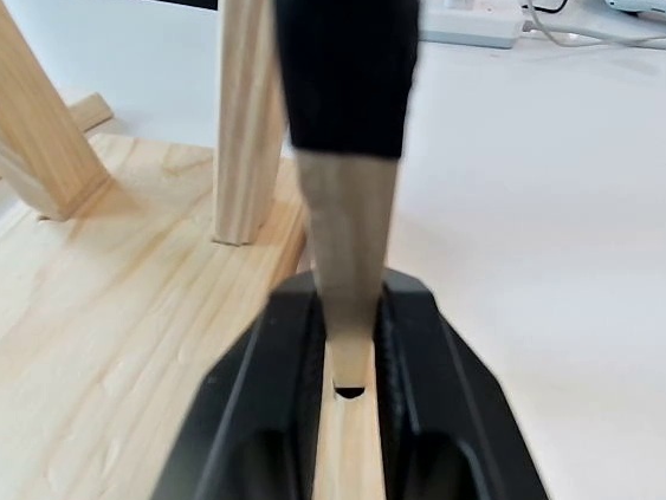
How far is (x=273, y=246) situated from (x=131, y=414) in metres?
0.079

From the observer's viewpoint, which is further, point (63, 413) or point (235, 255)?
point (235, 255)

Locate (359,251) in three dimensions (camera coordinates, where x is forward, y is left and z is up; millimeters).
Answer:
(65, -5, 0)

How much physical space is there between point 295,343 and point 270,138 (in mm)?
92

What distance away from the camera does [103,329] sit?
0.131 meters

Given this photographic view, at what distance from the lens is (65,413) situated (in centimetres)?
11.2

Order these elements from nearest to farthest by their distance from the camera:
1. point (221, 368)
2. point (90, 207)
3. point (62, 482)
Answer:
point (221, 368), point (62, 482), point (90, 207)

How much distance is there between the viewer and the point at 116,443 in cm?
10.7

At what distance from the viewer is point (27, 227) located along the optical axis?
16.7 centimetres

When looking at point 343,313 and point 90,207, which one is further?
point 90,207

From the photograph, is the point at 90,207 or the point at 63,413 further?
the point at 90,207

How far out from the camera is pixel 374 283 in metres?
0.070

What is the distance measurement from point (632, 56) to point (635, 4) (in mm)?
141

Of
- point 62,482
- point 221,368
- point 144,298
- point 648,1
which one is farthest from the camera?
point 648,1

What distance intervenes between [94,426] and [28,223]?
110 millimetres

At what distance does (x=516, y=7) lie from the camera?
36.1 cm

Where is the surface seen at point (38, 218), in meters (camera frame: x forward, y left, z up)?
(0.171, 0.137, 0.015)

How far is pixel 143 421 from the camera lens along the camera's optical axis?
0.110m

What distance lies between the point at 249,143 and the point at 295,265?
5.5 centimetres

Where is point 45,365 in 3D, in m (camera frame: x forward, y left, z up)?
(0.122, 0.097, -0.039)

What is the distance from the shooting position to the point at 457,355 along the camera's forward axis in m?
0.063

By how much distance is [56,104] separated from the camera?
0.156 meters

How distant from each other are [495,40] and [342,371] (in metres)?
0.358
